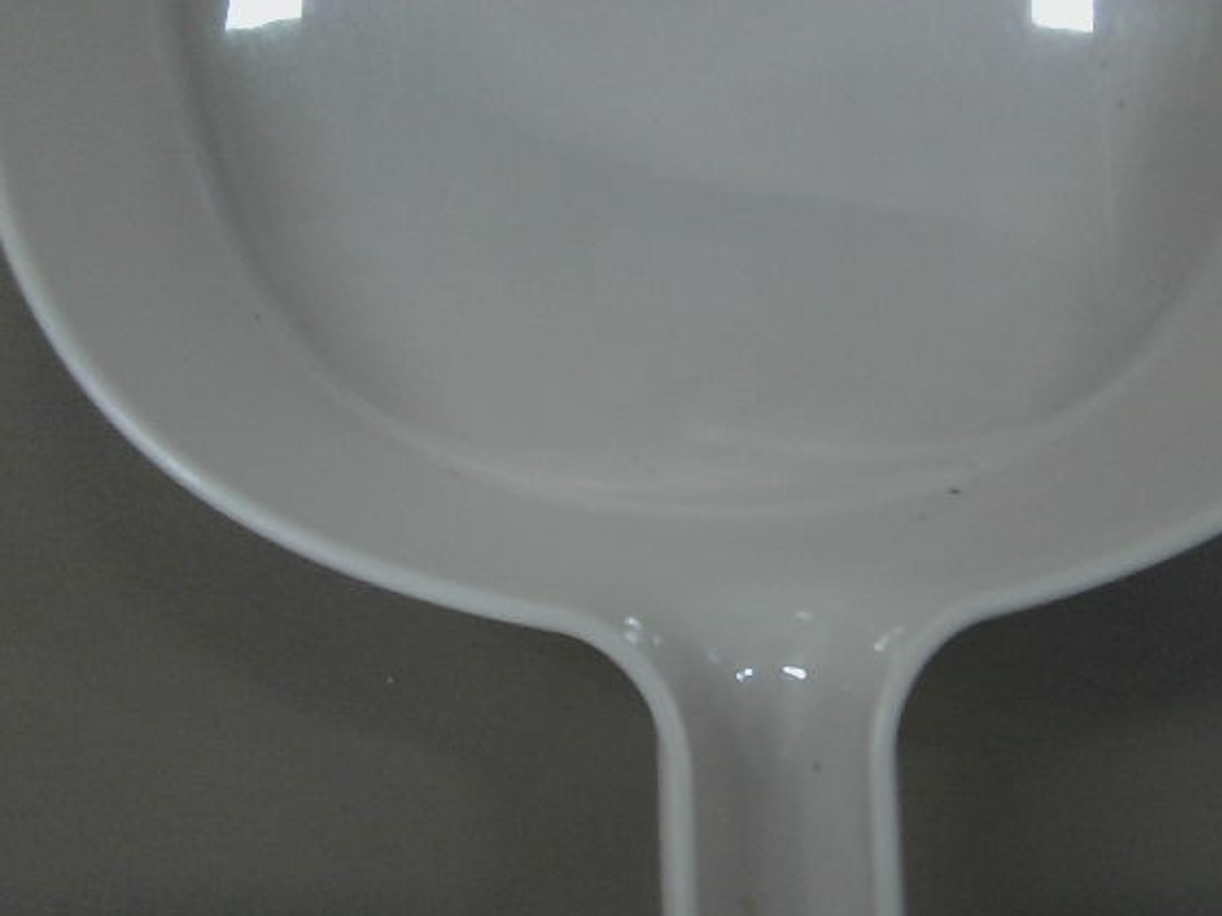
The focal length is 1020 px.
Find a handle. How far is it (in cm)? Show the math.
Location: (779, 809)
Edge pixels: (663, 854), (897, 847)
Span in the image = √((897 − 663)² + (854 − 847)²) = 234 px
Real span ≈ 3.8 cm
Distance from the camera = focal length × real span ÷ span in the image = 1020 × 3.8 ÷ 234 = 16.6 cm
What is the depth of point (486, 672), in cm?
19.7
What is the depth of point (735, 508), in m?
0.180
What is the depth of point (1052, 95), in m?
0.190
